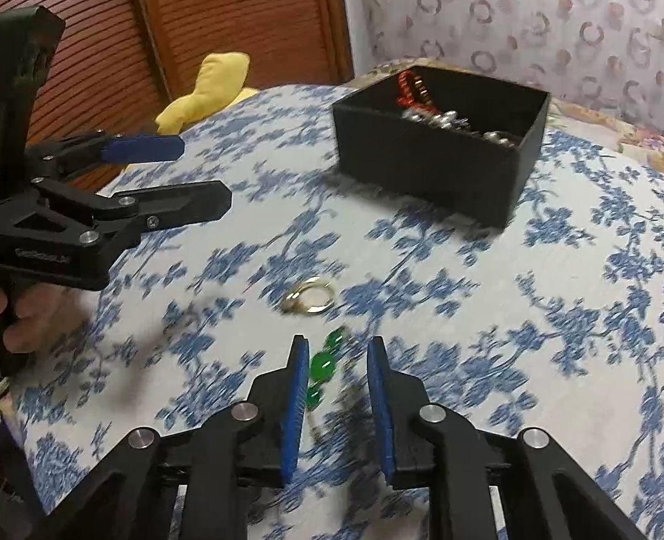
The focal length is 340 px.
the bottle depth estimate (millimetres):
Bottle not visible.
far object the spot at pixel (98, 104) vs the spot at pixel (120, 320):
spot at pixel (98, 104)
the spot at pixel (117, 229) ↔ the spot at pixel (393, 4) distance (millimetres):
2308
